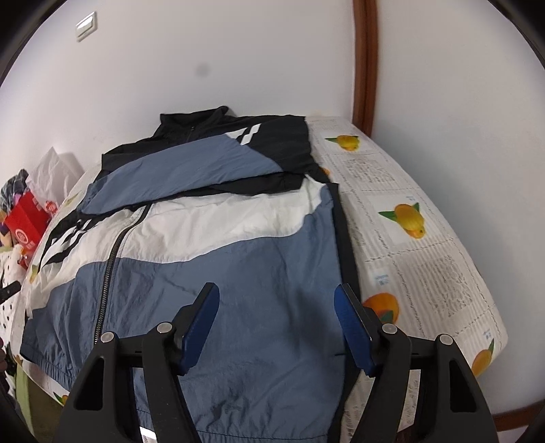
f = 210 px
the camera and the spot at (182,114) less than 1000mm apart?
a: Yes b: No
a

How much is the distance from the spot at (310,166) to the spot at (277,116)?
a: 577mm b: 305mm
b

Compute the depth of the spot at (310,166) in camera coordinates.
a: 675mm b: 321mm
b

By what amount is the spot at (277,116) deeper than the spot at (167,209)?
a: 352mm b: 865mm c: 224mm d: 552mm
c

For this image, determine the depth of the spot at (241,81).
a: 508mm b: 977mm
a

Tell me if the spot at (329,163) is nearer to the camera than 500mm.
a: Yes b: No
a

